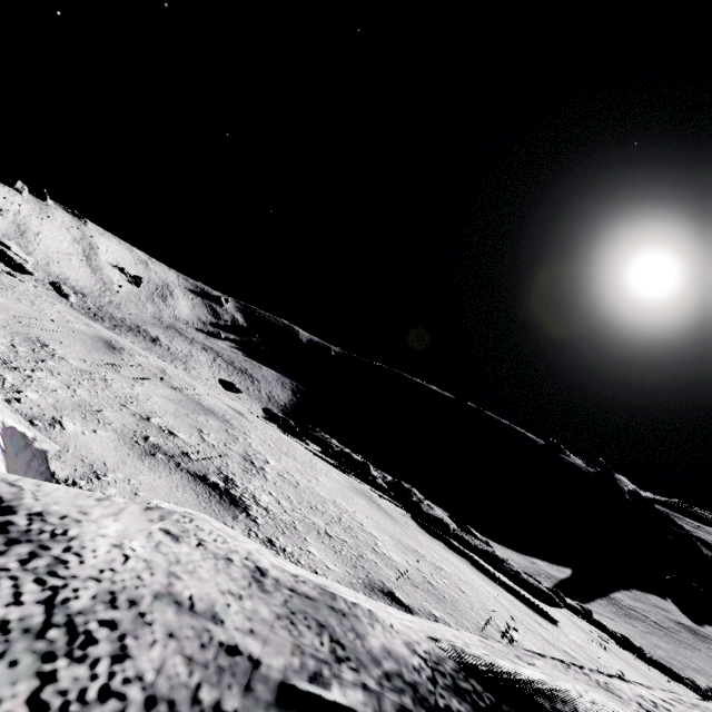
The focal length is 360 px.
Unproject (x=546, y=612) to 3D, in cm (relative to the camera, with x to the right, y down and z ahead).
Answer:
(260, 350, 486)

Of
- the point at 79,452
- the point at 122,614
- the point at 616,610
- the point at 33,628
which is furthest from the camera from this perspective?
the point at 616,610

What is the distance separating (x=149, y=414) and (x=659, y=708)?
143 inches

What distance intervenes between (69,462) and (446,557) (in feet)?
13.2

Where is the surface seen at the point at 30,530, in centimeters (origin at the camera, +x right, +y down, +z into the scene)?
(-100, 53, 109)

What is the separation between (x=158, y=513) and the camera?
146cm

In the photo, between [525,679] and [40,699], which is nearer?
[40,699]

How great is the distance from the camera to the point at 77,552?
1.09 meters

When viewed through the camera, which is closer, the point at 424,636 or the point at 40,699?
the point at 40,699

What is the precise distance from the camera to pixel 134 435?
8.27ft

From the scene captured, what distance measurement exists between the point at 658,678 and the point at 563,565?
196 ft

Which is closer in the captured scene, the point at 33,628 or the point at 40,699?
the point at 40,699

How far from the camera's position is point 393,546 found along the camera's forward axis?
3387 mm

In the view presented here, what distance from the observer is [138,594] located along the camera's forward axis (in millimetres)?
1070

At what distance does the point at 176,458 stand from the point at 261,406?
71463mm

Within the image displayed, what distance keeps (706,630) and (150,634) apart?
72.7 m

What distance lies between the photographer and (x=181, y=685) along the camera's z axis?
3.00ft

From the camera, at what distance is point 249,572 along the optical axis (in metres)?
1.39

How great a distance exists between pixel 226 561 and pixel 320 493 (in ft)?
8.02

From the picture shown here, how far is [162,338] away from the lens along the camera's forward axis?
71500mm

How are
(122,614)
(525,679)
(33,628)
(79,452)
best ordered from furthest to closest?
(79,452)
(525,679)
(122,614)
(33,628)

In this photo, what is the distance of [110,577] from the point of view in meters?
1.07

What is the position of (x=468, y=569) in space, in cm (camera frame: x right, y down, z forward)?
(142, 267, 447)
